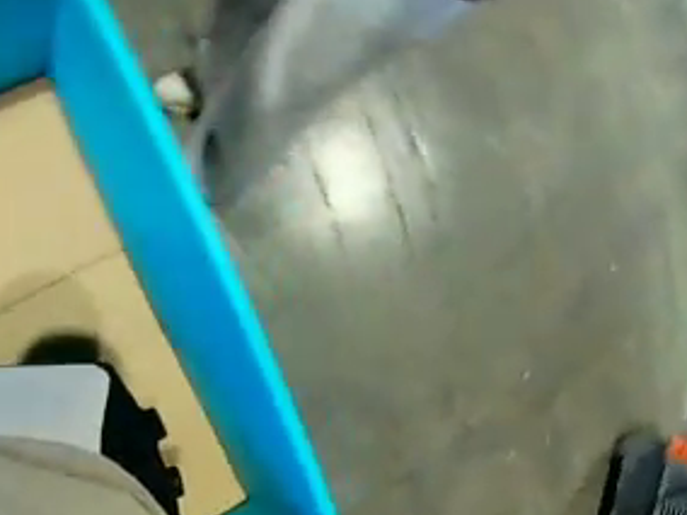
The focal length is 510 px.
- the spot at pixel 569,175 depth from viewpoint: 220 centimetres
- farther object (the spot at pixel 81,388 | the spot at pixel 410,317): The spot at pixel 410,317
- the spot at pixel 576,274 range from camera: 216 centimetres
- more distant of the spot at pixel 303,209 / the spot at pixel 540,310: The spot at pixel 540,310
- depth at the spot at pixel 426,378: 155 centimetres
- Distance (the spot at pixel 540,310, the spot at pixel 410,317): 74 centimetres
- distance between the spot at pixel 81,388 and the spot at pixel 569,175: 242 centimetres
